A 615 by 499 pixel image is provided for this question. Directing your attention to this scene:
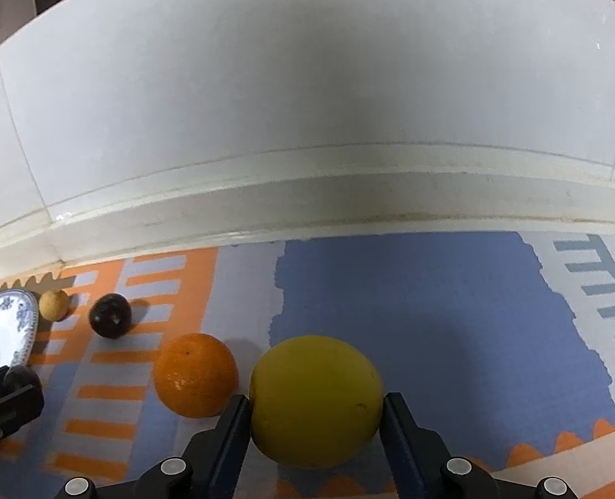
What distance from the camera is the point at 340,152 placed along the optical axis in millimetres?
258

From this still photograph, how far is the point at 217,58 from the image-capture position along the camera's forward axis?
0.703ft

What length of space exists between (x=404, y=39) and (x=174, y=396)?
0.262 meters

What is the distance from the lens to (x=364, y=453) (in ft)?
0.403

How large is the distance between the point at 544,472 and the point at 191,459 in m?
0.145

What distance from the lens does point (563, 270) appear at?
20.4cm

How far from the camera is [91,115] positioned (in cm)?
22.7

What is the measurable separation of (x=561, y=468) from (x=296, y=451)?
124 millimetres

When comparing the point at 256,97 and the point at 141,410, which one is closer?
the point at 141,410

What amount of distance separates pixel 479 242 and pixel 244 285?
0.569ft

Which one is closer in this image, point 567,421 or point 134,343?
point 567,421

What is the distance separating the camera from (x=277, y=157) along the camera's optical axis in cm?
26.0

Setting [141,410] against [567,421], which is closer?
[567,421]

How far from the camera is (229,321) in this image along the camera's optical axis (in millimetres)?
197

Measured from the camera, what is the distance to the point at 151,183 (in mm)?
267

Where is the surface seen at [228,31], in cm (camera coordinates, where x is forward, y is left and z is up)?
(20.3, 5.5, 15.8)

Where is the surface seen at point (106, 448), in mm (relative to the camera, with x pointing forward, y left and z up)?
(129, 105, -95)
